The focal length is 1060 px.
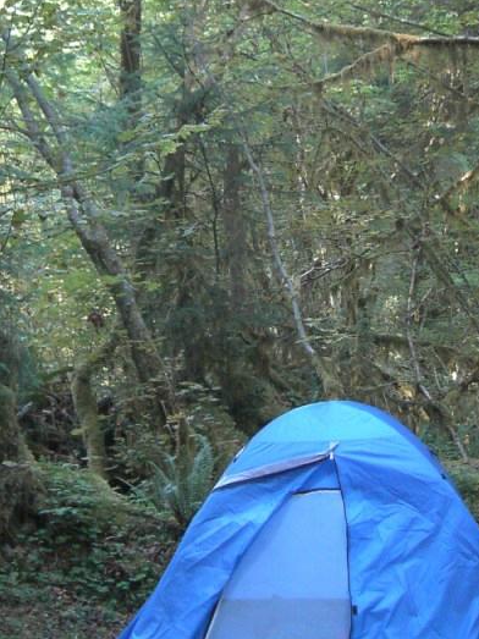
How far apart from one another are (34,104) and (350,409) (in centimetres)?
650

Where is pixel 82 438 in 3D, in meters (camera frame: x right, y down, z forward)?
(-1.58, 1.19, 11.08)

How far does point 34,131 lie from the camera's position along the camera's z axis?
9737 millimetres

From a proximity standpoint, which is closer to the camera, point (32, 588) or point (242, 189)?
point (32, 588)

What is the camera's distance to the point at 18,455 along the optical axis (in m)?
9.24

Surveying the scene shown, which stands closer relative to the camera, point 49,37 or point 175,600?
point 175,600

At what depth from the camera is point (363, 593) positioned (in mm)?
5603

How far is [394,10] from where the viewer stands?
512 inches

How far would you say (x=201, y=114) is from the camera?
10966 mm

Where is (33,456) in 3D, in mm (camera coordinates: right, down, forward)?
(-1922, 1275, 10296)

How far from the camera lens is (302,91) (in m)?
10.8

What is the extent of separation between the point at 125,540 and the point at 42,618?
1538mm

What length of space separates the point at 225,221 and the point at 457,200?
8.23ft

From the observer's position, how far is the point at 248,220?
11.6 m

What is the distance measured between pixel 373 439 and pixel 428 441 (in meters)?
5.38

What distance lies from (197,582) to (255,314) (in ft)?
18.1

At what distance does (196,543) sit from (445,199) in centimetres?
597

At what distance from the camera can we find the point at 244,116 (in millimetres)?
11099

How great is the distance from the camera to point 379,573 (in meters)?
5.66

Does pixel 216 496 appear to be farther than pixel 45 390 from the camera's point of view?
No

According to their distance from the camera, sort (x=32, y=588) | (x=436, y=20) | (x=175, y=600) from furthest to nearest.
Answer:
1. (x=436, y=20)
2. (x=32, y=588)
3. (x=175, y=600)

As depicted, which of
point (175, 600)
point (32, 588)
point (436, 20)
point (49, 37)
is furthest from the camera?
point (436, 20)

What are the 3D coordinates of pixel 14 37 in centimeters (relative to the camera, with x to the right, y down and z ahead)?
(-174, -219, 828)
